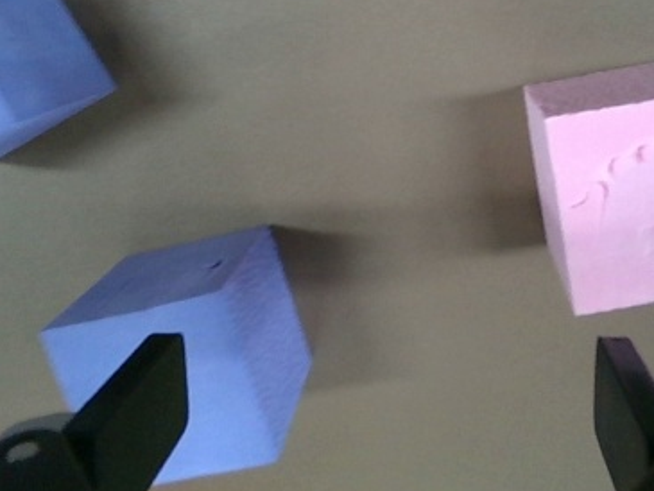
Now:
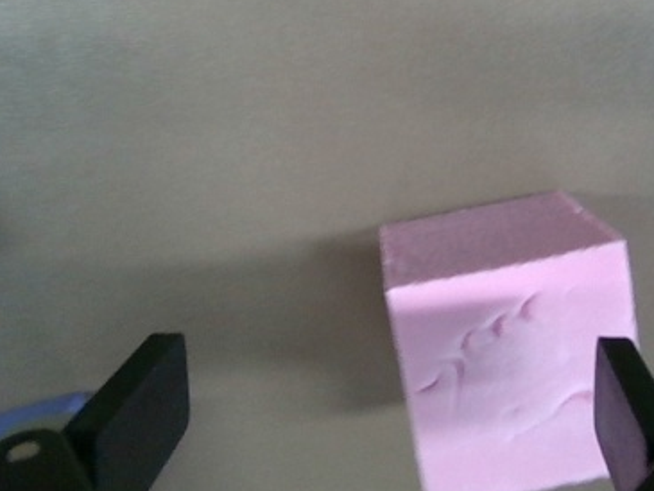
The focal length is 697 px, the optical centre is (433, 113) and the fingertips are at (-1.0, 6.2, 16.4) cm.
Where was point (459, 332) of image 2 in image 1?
[606, 157]
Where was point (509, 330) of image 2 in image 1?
[650, 157]
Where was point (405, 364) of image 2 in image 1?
[558, 183]
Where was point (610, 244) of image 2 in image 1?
out of view
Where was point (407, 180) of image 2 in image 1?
[547, 45]
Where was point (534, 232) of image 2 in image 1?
out of view
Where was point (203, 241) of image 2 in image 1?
[368, 96]
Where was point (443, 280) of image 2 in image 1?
[593, 111]
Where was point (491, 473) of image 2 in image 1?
[630, 282]
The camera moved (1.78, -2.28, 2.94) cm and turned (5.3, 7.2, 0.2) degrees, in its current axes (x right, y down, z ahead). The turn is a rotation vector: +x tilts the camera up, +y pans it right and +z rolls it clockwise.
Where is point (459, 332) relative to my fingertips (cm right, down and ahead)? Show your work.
Same point in image 1: (606, 157)
Lens distortion: small
Corrected for the turn = (606, 157) rotated by (-5.3, -7.2, -0.2) degrees = (517, 220)
Disparity in y = 220 − 332 = -112 px
Pixels from centre = 220 − 113 = 107 px
Depth = (focal length × move down − pixels from centre × move ahead) / disparity = (697 × (-2.28) − 107 × 2.94) / (-112) = (-1589.16 − 314.58) / (-112) = -1903.74 / (-112) = 17.0 cm
Right of the camera = (x − centre x) × depth / focal length = (459 − 433) × 17.0 / 697 = 0.6 cm
Down from the camera = (y − centre y) × depth / focal length = (332 − 113) × 17.0 / 697 = 5.3 cm
Offset = (right, down, depth) − fingertips = (0.6, 5.3, 17.0) − (-1.0, 6.2, 16.4) = (1.6, -0.9, 0.6) cm
Between the fingers? maybe
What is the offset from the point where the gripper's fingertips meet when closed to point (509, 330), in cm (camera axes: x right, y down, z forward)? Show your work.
Same point in image 1: (650, 157)
Lens distortion: small
Corrected for the turn = (650, 157) rotated by (-5.3, -7.2, -0.2) degrees = (559, 219)
Disparity in y = 219 − 330 = -111 px
Pixels from centre = 219 − 113 = 106 px
Depth = (focal length × move down − pixels from centre × move ahead) / disparity = (697 × (-2.28) − 106 × 2.94) / (-111) = (-1589.16 − 311.64) / (-111) = -1900.8 / (-111) = 17.1 cm
Right of the camera = (x − centre x) × depth / focal length = (509 − 433) × 17.1 / 697 = 1.9 cm
Down from the camera = (y − centre y) × depth / focal length = (330 − 113) × 17.1 / 697 = 5.3 cm
Offset = (right, down, depth) − fingertips = (1.9, 5.3, 17.1) − (-1.0, 6.2, 16.4) = (2.9, -0.9, 0.7) cm
Between the fingers? maybe
